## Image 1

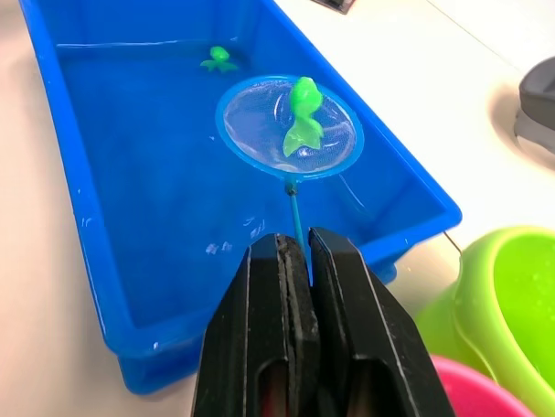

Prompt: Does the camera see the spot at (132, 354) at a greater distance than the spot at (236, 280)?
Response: Yep

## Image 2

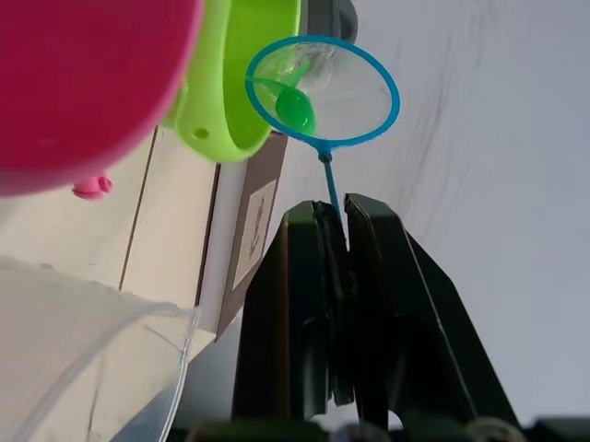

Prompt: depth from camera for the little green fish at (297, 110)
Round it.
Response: 0.17 m

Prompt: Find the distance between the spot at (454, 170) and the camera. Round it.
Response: 0.67 m

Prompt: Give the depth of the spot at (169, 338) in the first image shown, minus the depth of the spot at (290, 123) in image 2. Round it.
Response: -0.04 m

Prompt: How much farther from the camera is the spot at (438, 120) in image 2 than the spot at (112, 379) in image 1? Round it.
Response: 0.48 m

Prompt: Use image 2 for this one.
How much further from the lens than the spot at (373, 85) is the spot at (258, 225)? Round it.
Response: 0.34 m

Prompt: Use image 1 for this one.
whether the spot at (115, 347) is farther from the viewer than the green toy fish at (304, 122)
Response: Nope

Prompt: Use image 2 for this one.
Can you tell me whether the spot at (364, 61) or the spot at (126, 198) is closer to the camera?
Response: The spot at (364, 61)

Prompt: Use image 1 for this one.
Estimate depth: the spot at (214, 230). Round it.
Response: 0.23 m

